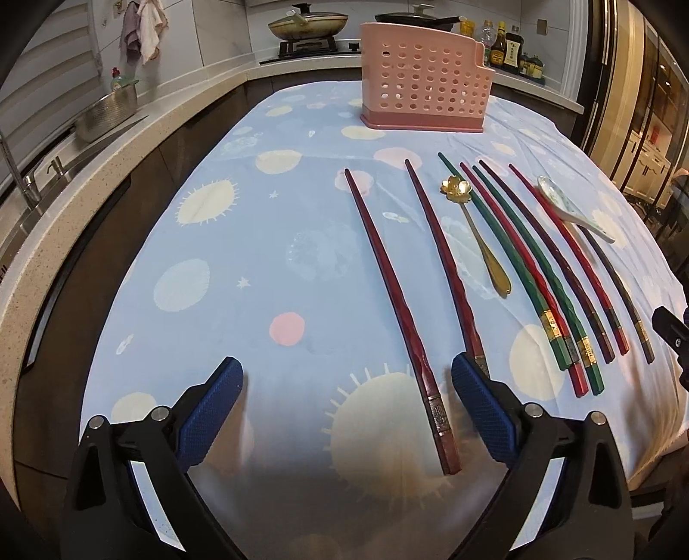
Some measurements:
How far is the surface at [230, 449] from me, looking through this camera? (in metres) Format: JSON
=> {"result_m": 0.099}
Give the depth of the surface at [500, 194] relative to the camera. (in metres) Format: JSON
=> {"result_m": 0.213}
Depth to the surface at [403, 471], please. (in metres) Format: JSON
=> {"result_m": 0.092}
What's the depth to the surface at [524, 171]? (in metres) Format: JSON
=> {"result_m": 0.245}
